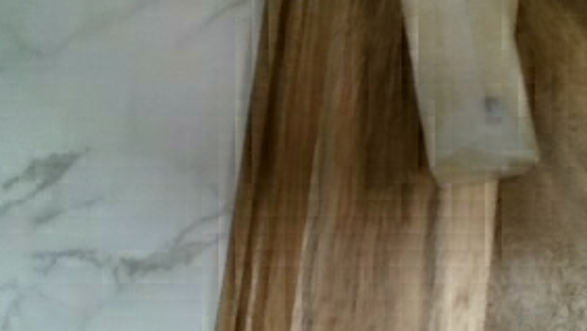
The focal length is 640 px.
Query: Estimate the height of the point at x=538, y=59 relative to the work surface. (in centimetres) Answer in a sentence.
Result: Its height is 1.6 cm.
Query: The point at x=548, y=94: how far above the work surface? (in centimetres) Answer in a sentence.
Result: It's 1.6 cm up.
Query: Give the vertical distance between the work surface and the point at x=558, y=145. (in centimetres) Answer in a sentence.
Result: It's 1.6 cm up.
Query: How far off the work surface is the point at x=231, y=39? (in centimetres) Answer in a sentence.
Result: Its height is 0.0 cm.
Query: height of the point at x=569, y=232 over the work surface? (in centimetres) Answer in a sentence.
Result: Its height is 1.5 cm.
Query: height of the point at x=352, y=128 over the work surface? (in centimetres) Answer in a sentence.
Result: It's 1.6 cm up.
